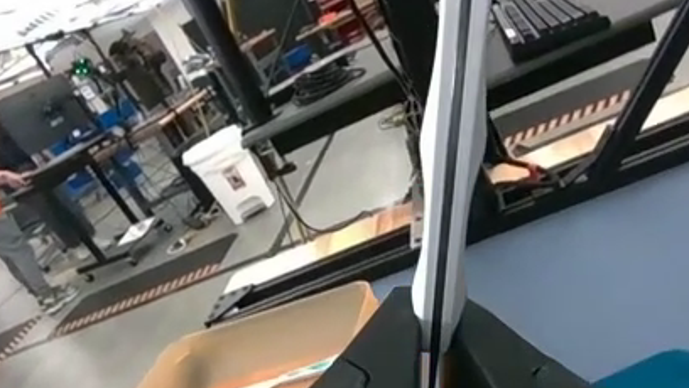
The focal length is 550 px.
Prompt: i need the depth for pixel 169,107
Response: Somewhere near 4.91 metres.

Prompt: I want to know how far the slim silvery utensil located at 444,110 is from the camera.
Response: The depth is 0.08 metres.

Prompt: Estimate depth: pixel 17,5.
Response: That's 4.80 metres.

Prompt: I want to know how far pixel 17,5 is from the slim silvery utensil located at 444,110.
Response: I'd say 5.69 metres.

